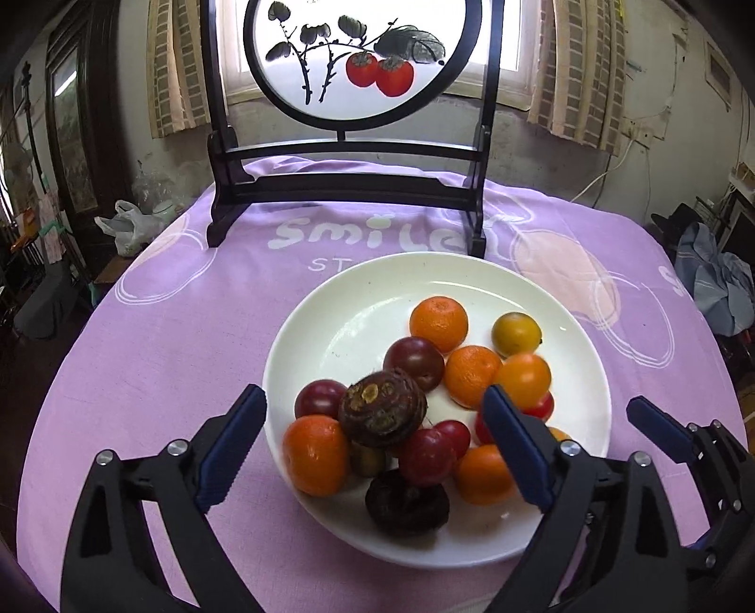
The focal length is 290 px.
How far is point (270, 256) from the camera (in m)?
0.311
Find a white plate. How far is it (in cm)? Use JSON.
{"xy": [472, 264], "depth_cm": 26.3}
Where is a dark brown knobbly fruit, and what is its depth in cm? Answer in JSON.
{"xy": [382, 408], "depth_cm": 12.6}
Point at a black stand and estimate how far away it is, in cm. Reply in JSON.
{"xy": [346, 187], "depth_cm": 35.4}
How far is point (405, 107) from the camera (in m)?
0.244
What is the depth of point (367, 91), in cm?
24.9
